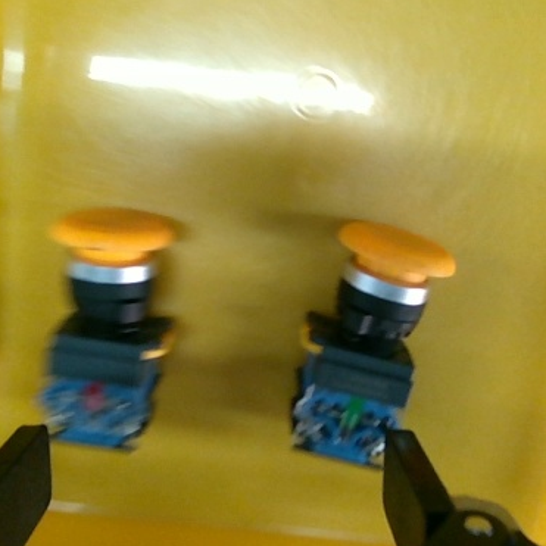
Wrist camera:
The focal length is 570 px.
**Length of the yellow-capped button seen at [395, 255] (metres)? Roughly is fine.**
I'd guess 0.04 m.

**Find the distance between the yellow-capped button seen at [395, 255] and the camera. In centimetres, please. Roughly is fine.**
That's 18 cm.

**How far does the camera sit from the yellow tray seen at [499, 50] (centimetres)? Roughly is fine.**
Roughly 20 cm from the viewpoint.

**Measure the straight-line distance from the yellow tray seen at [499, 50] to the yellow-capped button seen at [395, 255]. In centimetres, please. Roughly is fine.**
8 cm or so.

